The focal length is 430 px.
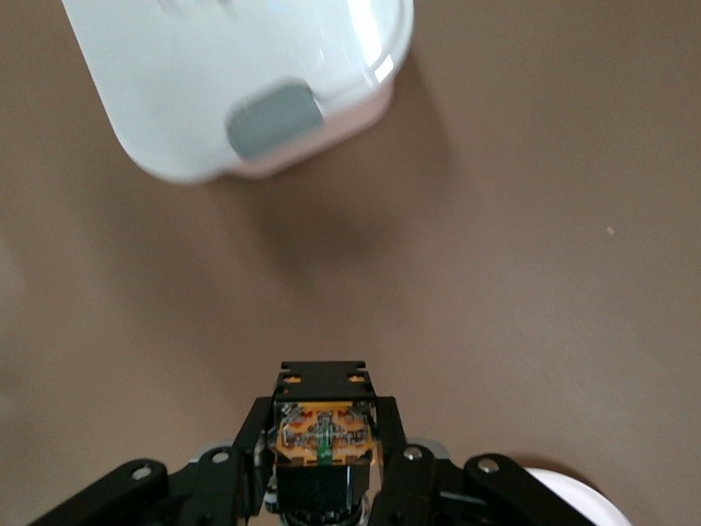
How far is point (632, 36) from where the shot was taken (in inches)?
15.00

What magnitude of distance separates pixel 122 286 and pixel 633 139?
1.810 ft

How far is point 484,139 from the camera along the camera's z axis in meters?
0.408

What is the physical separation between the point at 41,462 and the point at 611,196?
705 millimetres

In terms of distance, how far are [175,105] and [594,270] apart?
383 mm

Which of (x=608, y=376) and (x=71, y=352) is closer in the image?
(x=608, y=376)

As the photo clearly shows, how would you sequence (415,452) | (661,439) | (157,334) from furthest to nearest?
(157,334) → (661,439) → (415,452)

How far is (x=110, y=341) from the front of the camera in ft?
1.617

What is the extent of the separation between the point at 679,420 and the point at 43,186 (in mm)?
720

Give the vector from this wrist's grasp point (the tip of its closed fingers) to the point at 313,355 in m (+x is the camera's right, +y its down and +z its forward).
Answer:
(-0.030, 0.036, 0.282)

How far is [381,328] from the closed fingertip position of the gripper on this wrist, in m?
0.271

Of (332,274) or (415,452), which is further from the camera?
(332,274)

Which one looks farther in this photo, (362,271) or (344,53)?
(362,271)

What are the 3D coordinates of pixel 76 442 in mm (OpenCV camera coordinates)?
(-334, 214, 506)

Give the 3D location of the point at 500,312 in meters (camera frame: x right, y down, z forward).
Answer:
(0.142, 0.047, 0.410)

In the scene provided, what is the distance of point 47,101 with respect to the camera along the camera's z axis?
1.639 ft

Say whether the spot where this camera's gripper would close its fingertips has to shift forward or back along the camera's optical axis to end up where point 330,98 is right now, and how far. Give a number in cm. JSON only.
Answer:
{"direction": "forward", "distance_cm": 12.0}

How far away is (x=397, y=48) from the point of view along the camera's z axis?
279mm

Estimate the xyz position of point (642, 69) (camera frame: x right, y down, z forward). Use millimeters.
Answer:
(262, -177, 380)

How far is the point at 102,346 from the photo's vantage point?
0.495m

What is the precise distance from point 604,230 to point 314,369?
1.124ft

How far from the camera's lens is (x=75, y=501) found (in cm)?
9.7

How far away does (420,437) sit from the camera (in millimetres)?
424

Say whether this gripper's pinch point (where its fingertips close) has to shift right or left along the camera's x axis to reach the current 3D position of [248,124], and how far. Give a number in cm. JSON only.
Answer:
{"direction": "left", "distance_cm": 6.0}

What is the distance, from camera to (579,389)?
39.8 centimetres

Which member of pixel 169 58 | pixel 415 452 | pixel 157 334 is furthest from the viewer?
pixel 157 334

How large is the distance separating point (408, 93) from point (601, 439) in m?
0.381
